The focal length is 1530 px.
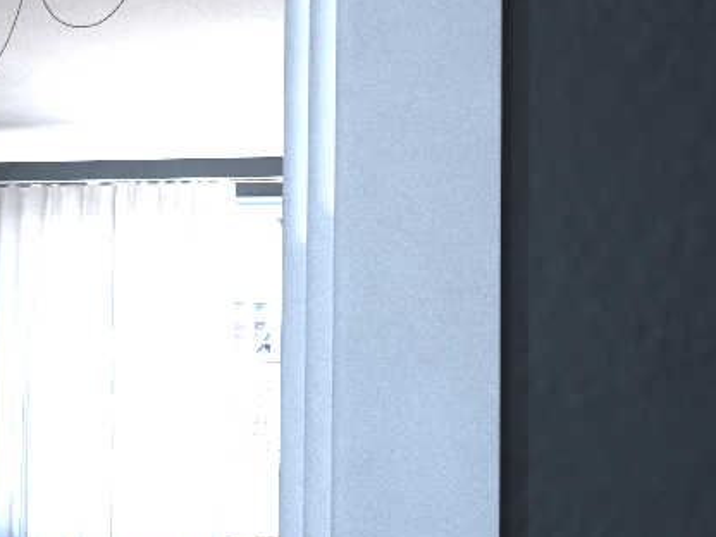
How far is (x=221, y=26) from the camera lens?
6499 millimetres

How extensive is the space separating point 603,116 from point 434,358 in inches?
5.6

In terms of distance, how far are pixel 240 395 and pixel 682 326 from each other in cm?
799

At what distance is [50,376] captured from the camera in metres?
8.31

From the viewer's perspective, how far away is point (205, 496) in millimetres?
8134

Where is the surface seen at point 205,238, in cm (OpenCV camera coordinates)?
(-83, -16, 836)

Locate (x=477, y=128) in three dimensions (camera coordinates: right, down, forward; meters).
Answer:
(0.05, -0.06, 0.71)

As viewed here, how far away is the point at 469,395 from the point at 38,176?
8.23 meters

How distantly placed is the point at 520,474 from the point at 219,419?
7568mm

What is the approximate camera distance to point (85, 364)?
8.30m

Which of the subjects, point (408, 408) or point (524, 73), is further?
point (524, 73)

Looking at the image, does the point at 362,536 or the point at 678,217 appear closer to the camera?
the point at 362,536

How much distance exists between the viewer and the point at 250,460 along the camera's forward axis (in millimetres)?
8583

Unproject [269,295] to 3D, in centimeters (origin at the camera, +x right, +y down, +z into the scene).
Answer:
(-50, 15, 870)

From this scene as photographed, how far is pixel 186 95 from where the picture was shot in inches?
297

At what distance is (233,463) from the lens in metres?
8.58

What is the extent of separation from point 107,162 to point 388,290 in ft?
26.7

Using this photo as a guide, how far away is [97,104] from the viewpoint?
769 centimetres

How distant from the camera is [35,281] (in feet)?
27.5

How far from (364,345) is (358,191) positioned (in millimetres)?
70
